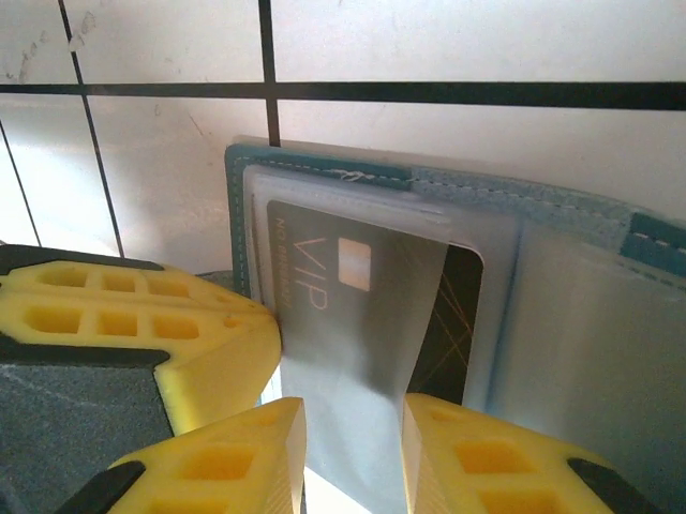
> distance camera the dark card @ <456, 311>
Reply in plain English.
Around 8.5 centimetres.
> does the point at <46, 403> exceed 5 centimetres in distance from the camera
Write 1 for yes and 0 for no.
1
> Work out how far the point at <403, 67> is from the camera's viewpoint. Reply in plain English.
The point at <403, 67> sits about 8.3 centimetres away.
> How far off is the point at <47, 256> from whoever took this picture? Reply in plain English.
Close to 11.0 centimetres.
